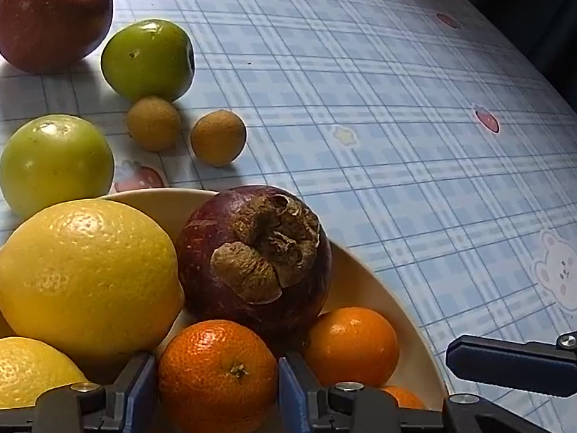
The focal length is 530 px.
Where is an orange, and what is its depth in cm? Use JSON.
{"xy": [216, 370], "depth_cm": 13.5}
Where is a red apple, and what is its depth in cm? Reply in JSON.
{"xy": [54, 3], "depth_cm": 23.1}
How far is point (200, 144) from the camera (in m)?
0.251
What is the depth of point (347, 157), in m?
0.300
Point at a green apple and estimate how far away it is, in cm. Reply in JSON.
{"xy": [148, 58], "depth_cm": 24.9}
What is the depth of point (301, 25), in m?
0.375
